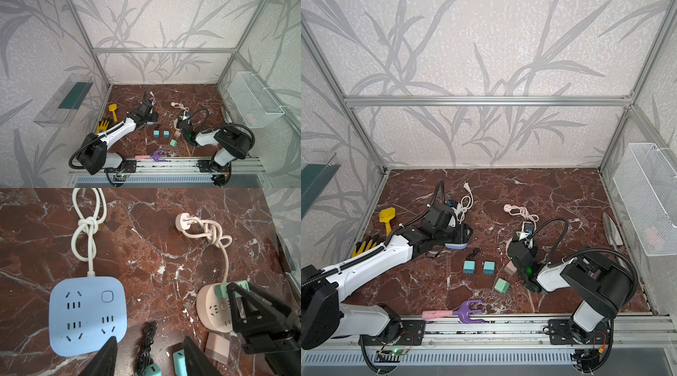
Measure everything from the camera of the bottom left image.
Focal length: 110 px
<question>Which is farther out, the plug at [221, 291] or pixel [237, 365]?</question>
<answer>pixel [237, 365]</answer>
<question>Compute the depth of the socket at [214, 312] in camera coordinates. Roughly is fine.</question>
<answer>23 centimetres</answer>
<question>Estimate the real-world distance between the socket at [214, 312] and pixel [37, 227]. Roughly is fine.</question>
<answer>35 centimetres</answer>
<question>What is the depth value of pixel [136, 370]? Roughly is fine.</question>
<answer>18 centimetres</answer>
